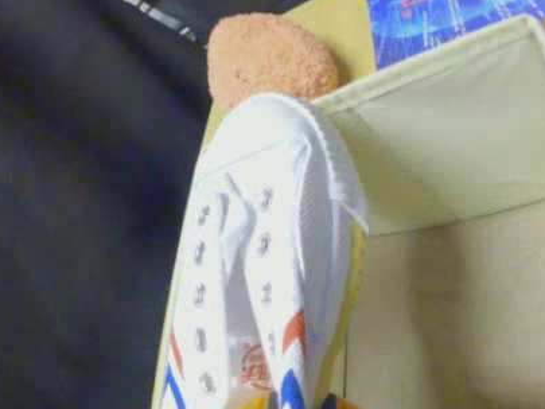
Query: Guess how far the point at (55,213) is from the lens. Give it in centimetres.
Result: 56.1 cm.
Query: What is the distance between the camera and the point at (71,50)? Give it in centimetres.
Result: 59.9 cm.
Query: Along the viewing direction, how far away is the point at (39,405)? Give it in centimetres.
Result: 47.7 cm.
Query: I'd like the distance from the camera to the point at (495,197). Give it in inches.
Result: 10.2 in.
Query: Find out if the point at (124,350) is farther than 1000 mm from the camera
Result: Nope.
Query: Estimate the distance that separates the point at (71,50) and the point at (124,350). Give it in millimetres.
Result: 524 mm.
